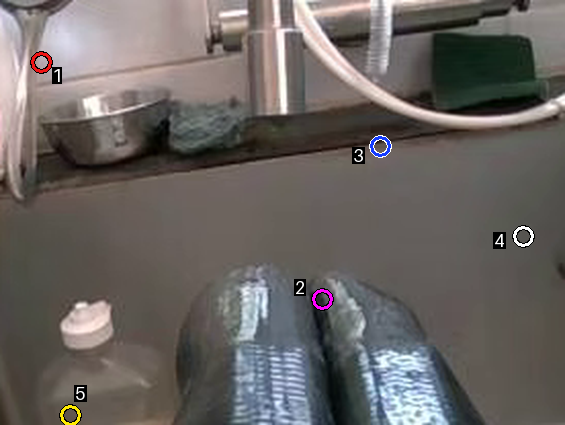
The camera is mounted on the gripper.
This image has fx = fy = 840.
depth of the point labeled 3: 49.3cm
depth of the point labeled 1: 54.1cm
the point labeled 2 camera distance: 9.0cm
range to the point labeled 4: 51.5cm
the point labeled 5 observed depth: 46.6cm
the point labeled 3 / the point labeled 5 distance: 23.7cm
